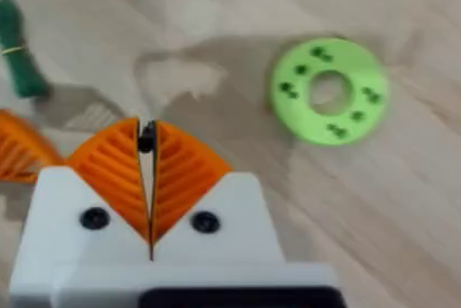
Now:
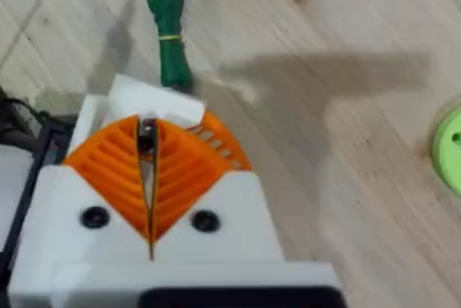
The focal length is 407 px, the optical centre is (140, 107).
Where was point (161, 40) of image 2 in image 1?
[2, 55]
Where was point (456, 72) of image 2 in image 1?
[273, 27]
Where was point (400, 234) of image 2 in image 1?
[265, 186]
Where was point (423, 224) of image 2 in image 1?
[282, 172]
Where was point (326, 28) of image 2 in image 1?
[153, 10]
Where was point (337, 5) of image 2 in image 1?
out of view
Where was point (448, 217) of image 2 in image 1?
[300, 160]
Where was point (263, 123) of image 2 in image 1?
[122, 113]
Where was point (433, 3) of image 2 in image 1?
out of view
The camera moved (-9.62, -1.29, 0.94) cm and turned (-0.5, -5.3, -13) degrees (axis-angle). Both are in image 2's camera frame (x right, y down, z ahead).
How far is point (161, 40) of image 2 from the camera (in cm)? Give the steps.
Same point in image 1: (2, 55)
Lens distortion: small
Corrected for the turn = (2, 55) rotated by (0.5, 5.3, 13) degrees = (57, 28)
Disparity in x = 57 - 161 = -104 px
Pixels from centre = 57 - 140 = -83 px
Depth = (focal length * move right - pixels from centre * move ahead) / disparity = (407 * (-9.62) - (-83) * 0.94) / (-104) = (-3915.34 - (-78.02)) / (-104) = -3837.32 / (-104) = 36.9 cm
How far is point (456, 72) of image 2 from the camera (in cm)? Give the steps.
Same point in image 1: (273, 27)
Lens distortion: small
Corrected for the turn = (273, 27) rotated by (0.5, 5.3, 13) degrees = (332, 58)
Disparity in x = 332 - 456 = -124 px
Pixels from centre = 332 - 140 = 192 px
Depth = (focal length * move right - pixels from centre * move ahead) / disparity = (407 * (-9.62) - 192 * 0.94) / (-124) = (-3915.34 - 180.48) / (-124) = -4095.82 / (-124) = 33.0 cm
